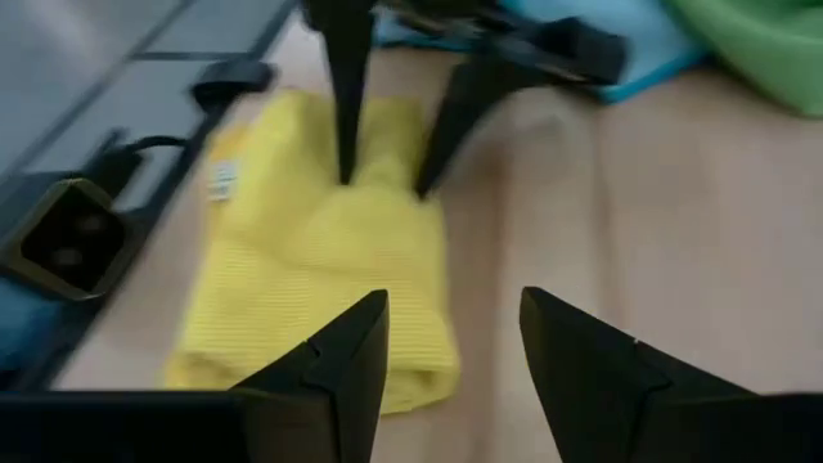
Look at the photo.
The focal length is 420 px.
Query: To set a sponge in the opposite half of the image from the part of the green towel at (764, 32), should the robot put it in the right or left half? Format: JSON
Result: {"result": "left"}
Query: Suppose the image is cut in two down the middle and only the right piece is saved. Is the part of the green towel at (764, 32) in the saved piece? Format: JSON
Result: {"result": "yes"}
